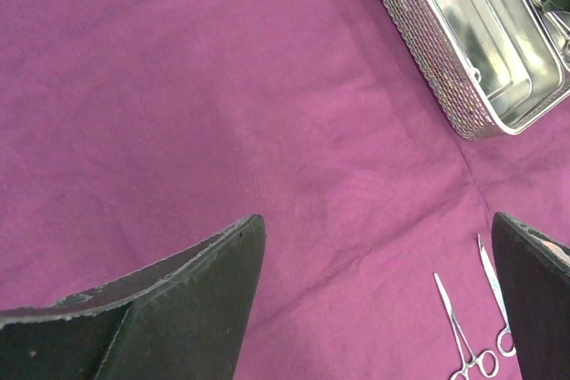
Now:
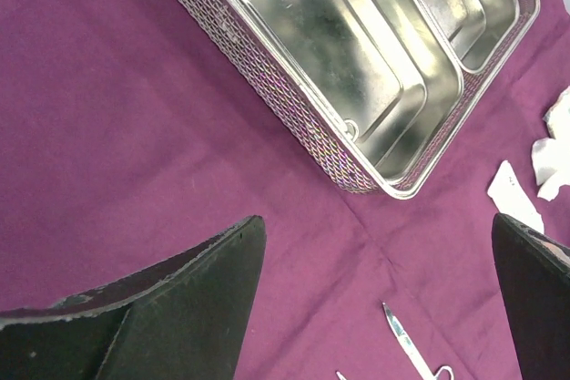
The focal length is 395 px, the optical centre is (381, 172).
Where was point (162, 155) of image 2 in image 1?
[348, 74]
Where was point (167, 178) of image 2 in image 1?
[349, 88]
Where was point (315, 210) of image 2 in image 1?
[436, 145]
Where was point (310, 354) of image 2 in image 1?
[417, 247]
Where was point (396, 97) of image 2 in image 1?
[507, 85]
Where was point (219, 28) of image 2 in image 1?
[399, 1]
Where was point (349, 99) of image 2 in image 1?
hidden
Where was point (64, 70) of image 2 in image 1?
[308, 12]
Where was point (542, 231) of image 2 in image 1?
out of view
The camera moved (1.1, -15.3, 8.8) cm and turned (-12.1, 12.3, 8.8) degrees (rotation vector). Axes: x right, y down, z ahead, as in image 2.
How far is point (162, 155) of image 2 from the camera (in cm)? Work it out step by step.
Match in image 1: (348, 74)
Lens distortion: small
With the camera's turn undone = (348, 74) rotated by (12.1, -12.3, -8.8) degrees = (229, -14)
Parallax in y = -14 - 155 = -169 px
Pixels from centre = -14 - 172 = -186 px
Depth = (focal length * move down - pixels from centre * move ahead) / parallax = (395 * (-15.3) - (-186) * 8.8) / (-169) = (-6043.5 - (-1636.8)) / (-169) = -4406.7 / (-169) = 26.1 cm
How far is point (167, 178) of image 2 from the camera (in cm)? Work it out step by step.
Match in image 1: (349, 88)
Lens distortion: small
With the camera's turn undone = (349, 88) rotated by (12.1, -12.3, -8.8) degrees = (234, 3)
Parallax in y = 3 - 178 = -175 px
Pixels from centre = 3 - 172 = -169 px
Depth = (focal length * move down - pixels from centre * move ahead) / parallax = (395 * (-15.3) - (-169) * 8.8) / (-175) = (-6043.5 - (-1487.2)) / (-175) = -4556.3 / (-175) = 26.0 cm
